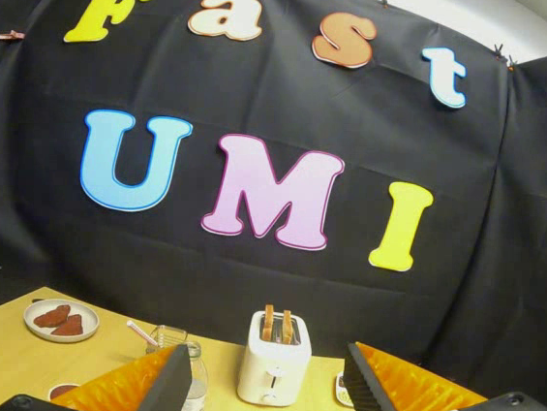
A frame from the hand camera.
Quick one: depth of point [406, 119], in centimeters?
Looks like 87.6 cm.
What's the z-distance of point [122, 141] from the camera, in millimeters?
Approximately 835 mm.
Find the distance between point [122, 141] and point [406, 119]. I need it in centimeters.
84.4 cm or so.
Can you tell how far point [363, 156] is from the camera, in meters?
0.867 m or so.
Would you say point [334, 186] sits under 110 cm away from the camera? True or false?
True
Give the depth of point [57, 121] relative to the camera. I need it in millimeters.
Approximately 823 mm.
